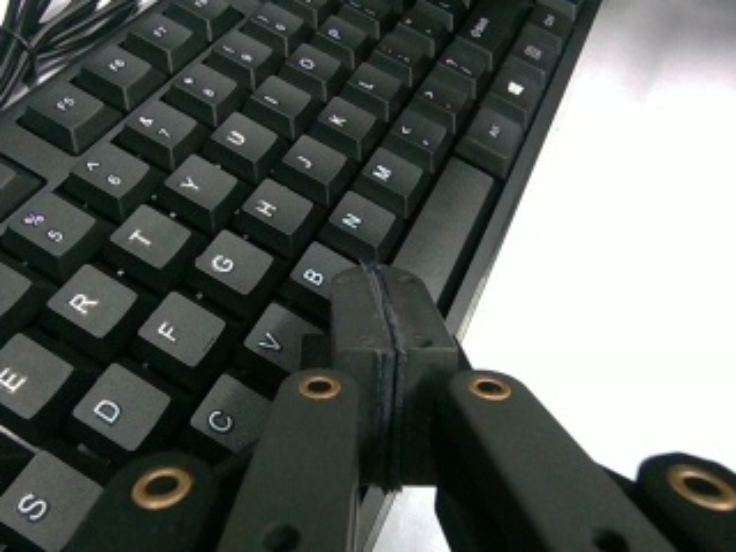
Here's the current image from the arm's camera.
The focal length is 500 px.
the point at (451, 143) depth from viewpoint (inches): 6.1
further back: the point at (461, 465) or the point at (83, 28): point at (83, 28)
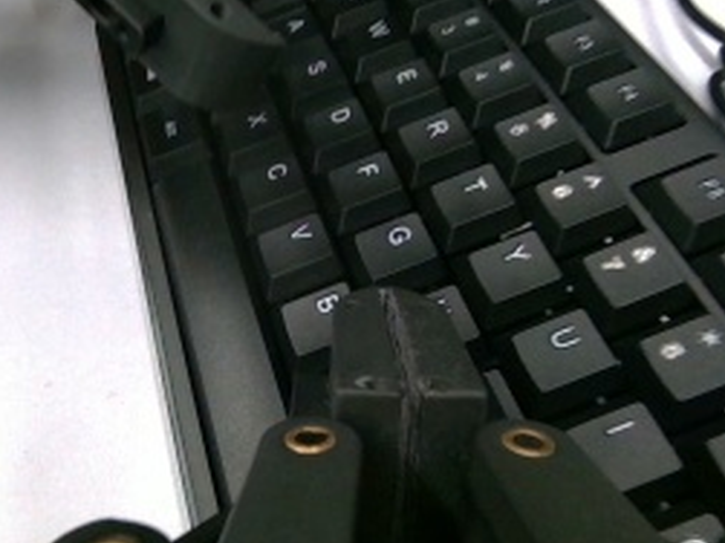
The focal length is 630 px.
the point at (434, 489) depth from viewpoint (inches): 2.9
further back: the point at (79, 342) or the point at (622, 316): point at (79, 342)
